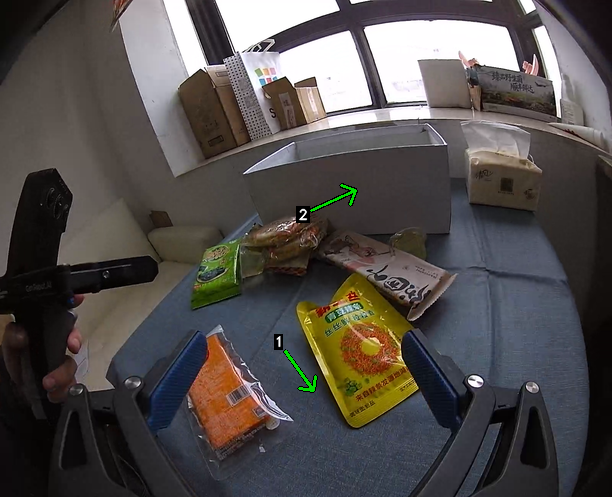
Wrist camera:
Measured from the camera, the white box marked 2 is 0.285 m away.
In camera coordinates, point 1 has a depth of 0.173 m.
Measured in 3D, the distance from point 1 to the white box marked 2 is 0.234 m.
